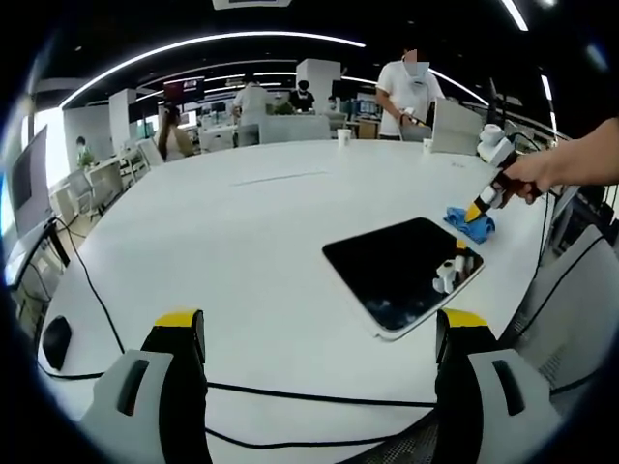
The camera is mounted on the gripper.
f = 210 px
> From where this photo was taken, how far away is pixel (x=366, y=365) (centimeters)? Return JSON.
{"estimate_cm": 16}
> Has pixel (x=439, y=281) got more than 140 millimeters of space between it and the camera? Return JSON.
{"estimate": true}
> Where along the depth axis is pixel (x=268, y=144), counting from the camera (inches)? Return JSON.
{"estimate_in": 45}
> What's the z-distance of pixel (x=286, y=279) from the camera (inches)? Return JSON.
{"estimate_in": 10}
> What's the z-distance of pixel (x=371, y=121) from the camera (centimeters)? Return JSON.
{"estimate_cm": 399}
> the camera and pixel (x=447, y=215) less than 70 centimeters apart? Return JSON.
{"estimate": true}
